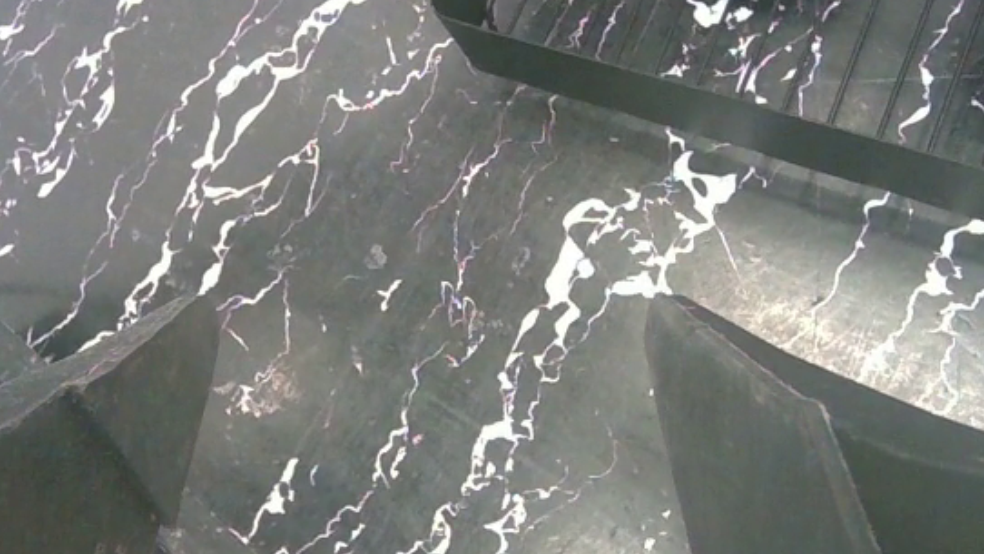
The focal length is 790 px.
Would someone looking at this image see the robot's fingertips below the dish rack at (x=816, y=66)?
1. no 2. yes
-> 2
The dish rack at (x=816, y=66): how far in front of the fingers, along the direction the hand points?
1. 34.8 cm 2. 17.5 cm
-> 2
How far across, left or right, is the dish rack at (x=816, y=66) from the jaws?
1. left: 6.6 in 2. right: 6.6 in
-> 2
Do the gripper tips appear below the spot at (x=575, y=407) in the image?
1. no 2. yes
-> 1
